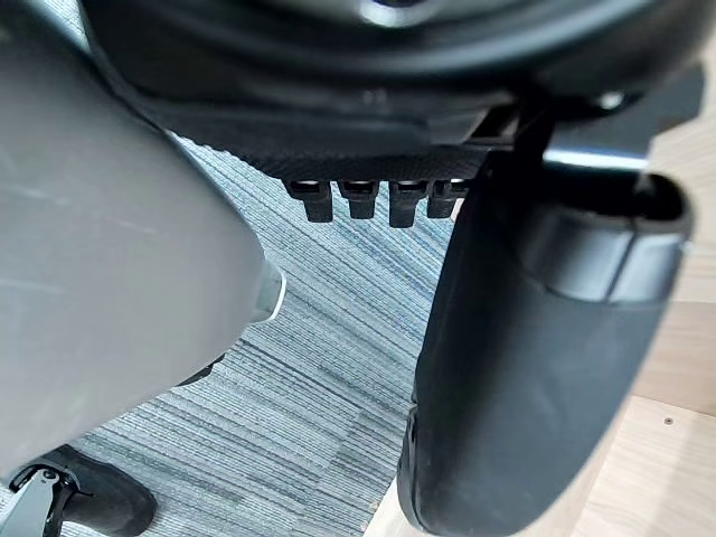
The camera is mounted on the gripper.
[request] Which one is more in the foreground, the surface at 357,169 or the surface at 84,198?
[reply] The surface at 84,198, by the look of it.
[request] Could you estimate how far the surface at 506,391 is from the camera?
[reply] Depth: 5.2 centimeters.
[request] What's the distance to the surface at 410,63 from the camera position?
[reply] The surface at 410,63 sits about 4.0 centimeters away.
[request] I need the actual distance from the surface at 84,198 to the surface at 410,63, not the on-screen one.
[reply] About 5.8 centimeters.
[request] Calculate the distance from the surface at 506,391 to the surface at 357,169.
[reply] Around 5.7 centimeters.
